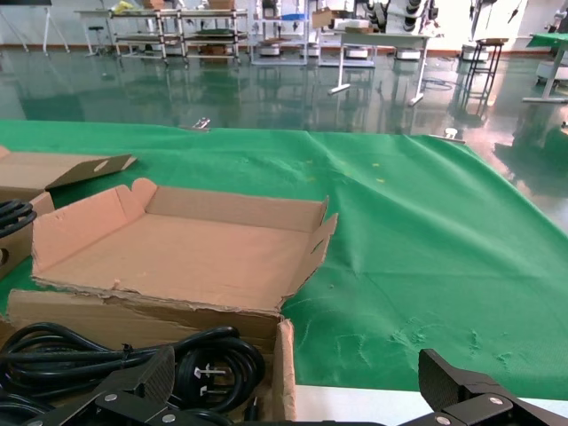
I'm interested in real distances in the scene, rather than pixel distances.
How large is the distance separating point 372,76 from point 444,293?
4.121 meters

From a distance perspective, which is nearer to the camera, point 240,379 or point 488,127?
point 240,379

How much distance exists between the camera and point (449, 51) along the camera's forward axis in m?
4.500

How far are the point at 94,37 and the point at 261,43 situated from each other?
100.89 inches

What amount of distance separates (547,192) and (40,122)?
2292 millimetres

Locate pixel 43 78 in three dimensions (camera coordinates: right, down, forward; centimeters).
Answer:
(-290.4, -163.7, 412.6)

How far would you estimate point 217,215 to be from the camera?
437 millimetres

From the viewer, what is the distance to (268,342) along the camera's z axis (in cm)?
26.5

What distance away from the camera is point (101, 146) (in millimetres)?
651

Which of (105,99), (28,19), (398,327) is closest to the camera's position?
(398,327)

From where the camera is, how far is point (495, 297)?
0.325m

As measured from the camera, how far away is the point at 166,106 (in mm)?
3283

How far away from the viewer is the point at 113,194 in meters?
0.409

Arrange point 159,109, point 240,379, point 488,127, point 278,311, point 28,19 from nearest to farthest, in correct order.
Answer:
point 240,379
point 278,311
point 488,127
point 159,109
point 28,19

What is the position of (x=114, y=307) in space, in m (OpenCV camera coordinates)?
(-0.140, 0.076, 0.281)

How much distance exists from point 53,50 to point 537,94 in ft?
21.607

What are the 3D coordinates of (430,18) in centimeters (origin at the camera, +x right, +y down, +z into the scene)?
(115.7, -156.8, 274.3)

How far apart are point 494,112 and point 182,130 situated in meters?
3.157

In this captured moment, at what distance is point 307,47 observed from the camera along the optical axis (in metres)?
4.653

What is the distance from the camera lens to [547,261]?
1.208 feet

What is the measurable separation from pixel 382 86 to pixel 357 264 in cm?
370.9

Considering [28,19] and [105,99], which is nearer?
[105,99]

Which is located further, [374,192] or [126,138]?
[126,138]
